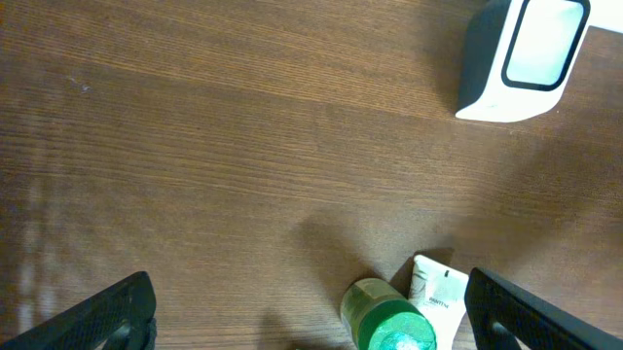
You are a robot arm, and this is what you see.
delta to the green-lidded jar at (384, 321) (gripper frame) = 62 millimetres right, 160 millimetres down, 118 millimetres forward
